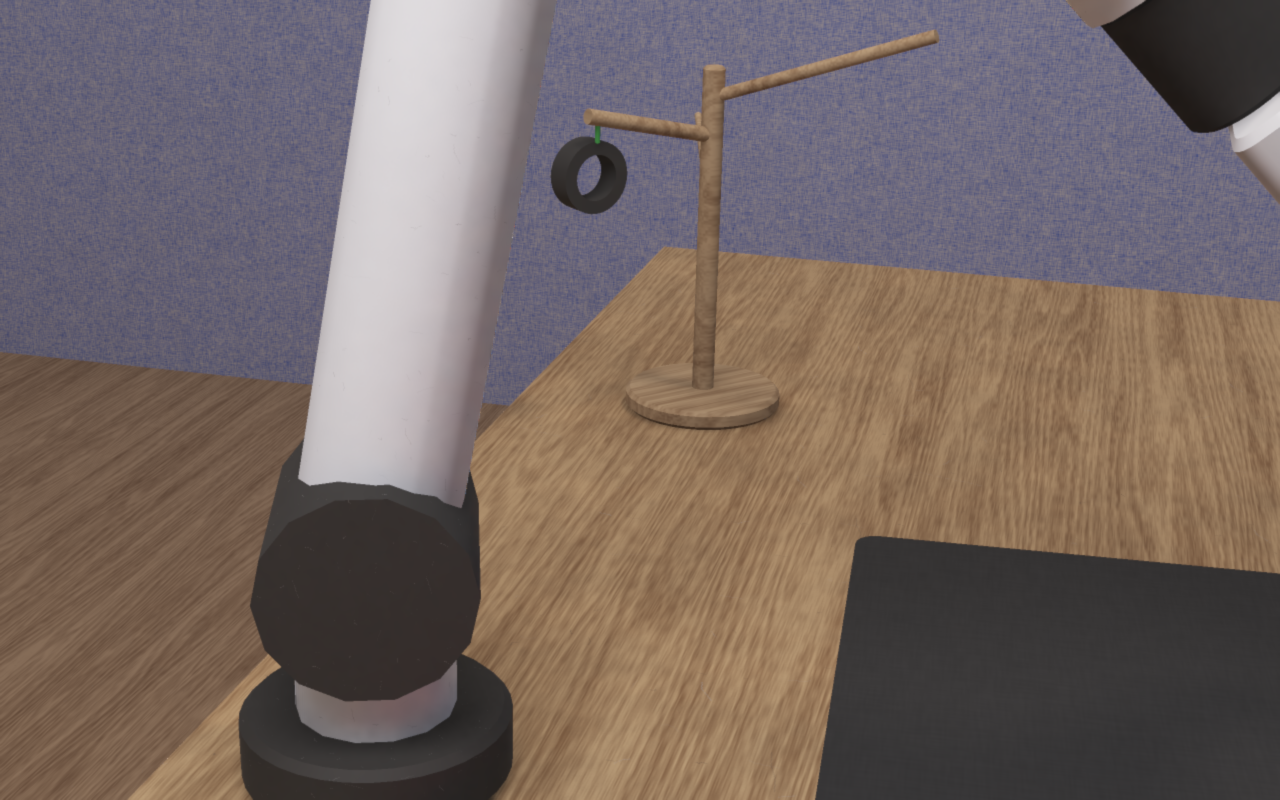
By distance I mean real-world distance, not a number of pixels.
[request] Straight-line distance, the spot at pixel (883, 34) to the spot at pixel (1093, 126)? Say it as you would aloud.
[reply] forty-five centimetres
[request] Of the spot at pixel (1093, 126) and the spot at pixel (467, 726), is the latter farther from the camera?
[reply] no
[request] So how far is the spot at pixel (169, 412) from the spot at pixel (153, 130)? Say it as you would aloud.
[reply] sixty-four centimetres
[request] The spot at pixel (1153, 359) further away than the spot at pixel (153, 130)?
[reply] no
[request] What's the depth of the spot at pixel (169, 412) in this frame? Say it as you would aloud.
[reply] three hundred eighty-nine centimetres
